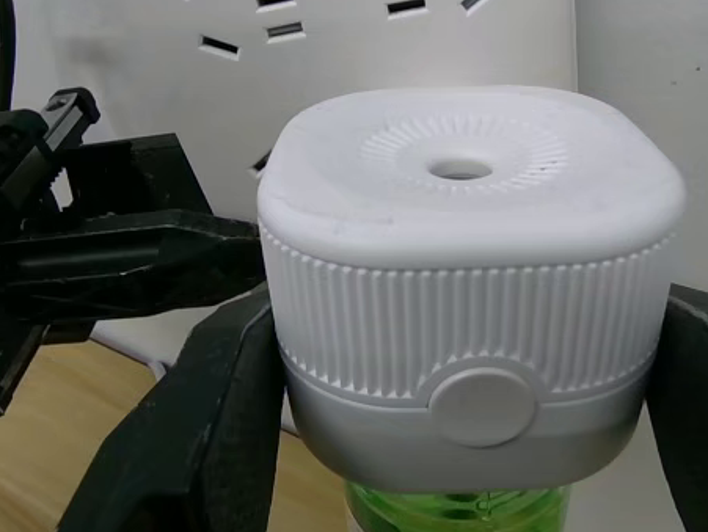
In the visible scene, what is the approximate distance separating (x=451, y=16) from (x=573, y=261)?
0.068 m

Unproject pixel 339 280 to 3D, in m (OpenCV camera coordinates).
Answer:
(-0.001, 0.002, 0.069)

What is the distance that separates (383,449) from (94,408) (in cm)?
39.8

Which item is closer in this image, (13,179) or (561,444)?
(561,444)

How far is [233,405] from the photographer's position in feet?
0.235

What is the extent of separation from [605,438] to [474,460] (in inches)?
0.70

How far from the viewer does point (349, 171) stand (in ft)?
0.260

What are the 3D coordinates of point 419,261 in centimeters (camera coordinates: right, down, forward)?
(0.7, 0.0, 6.5)

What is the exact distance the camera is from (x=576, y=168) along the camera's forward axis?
0.251 feet

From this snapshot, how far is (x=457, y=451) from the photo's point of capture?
7.8 centimetres

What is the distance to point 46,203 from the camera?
165mm

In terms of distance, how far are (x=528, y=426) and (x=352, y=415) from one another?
0.072ft

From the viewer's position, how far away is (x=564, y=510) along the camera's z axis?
0.110 metres

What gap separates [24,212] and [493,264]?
13.3 centimetres

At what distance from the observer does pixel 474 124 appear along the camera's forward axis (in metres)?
0.095

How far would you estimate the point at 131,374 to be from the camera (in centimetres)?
44.7

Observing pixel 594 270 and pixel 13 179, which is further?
pixel 13 179

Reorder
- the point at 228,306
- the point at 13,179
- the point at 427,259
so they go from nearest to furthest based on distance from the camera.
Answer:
the point at 427,259 → the point at 228,306 → the point at 13,179

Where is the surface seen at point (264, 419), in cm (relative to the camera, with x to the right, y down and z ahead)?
(-1.2, 2.0, 8.3)

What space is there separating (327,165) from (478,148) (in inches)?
0.89

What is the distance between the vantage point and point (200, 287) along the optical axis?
0.484 ft

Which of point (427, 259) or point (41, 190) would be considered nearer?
point (427, 259)

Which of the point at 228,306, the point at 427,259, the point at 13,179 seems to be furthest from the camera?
the point at 13,179
